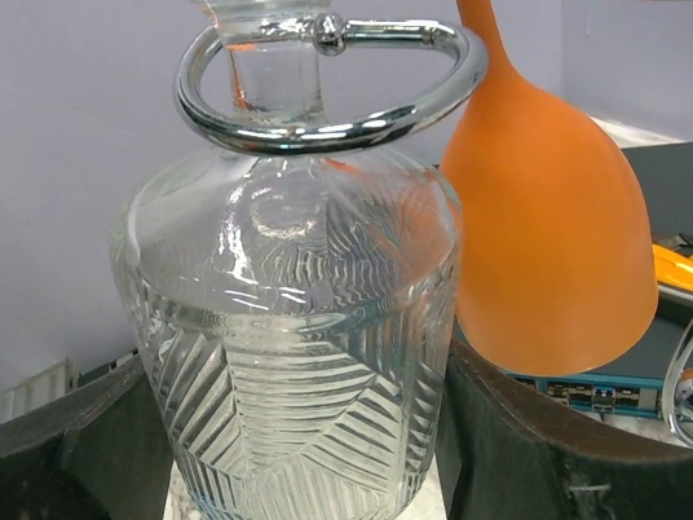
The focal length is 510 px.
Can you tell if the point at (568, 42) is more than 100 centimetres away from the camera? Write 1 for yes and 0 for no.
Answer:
0
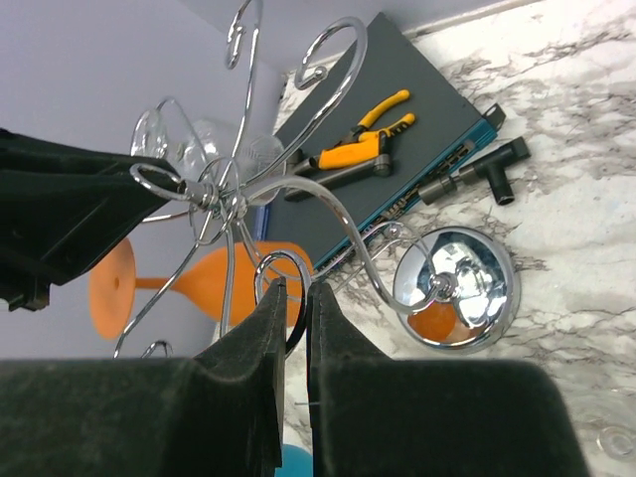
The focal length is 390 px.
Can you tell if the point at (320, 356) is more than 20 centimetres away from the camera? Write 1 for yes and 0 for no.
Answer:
0
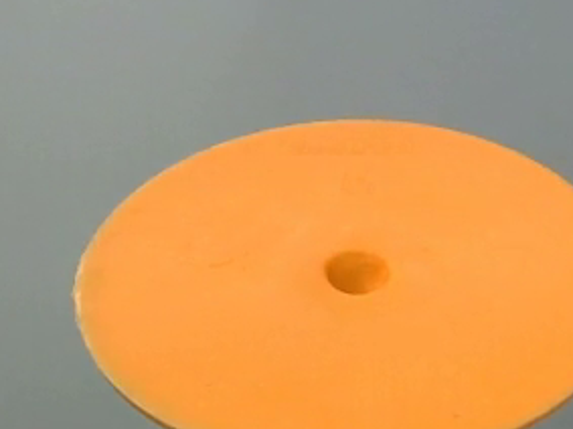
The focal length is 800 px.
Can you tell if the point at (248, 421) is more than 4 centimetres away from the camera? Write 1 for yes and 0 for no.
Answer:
1
